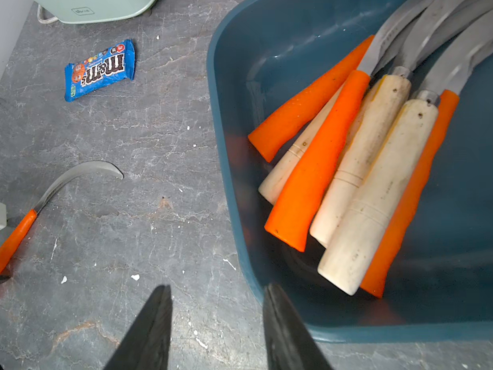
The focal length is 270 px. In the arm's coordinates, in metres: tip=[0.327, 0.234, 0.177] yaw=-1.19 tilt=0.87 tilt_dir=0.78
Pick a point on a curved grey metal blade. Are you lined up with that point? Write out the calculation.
Curved grey metal blade: pixel (89, 167)
Going straight down, the gripper lands at: (291, 266)
Offset right in the picture ≈ -0.272 m
Offset up in the picture ≈ 0.107 m
Picture right, in the arm's axes = (cos(yaw), sin(yaw)) = (cos(-1.19), sin(-1.19)) = (0.372, -0.928)
Picture up, in the arm's axes = (-sin(yaw), cos(yaw)) = (0.928, 0.372)
Move = offset right × picture right + offset up × picture up = -0.272 × (0.372, -0.928) + 0.107 × (0.928, 0.372) = (-0.002, 0.292) m
Target = tip + move = (0.327, 0.234) + (-0.002, 0.292) = (0.325, 0.526) m
Length of the move = √((-0.002)² + 0.292²) = 0.292 m
Lined up (within 0.02 m)? 0.292 ≥ 0.02, so no
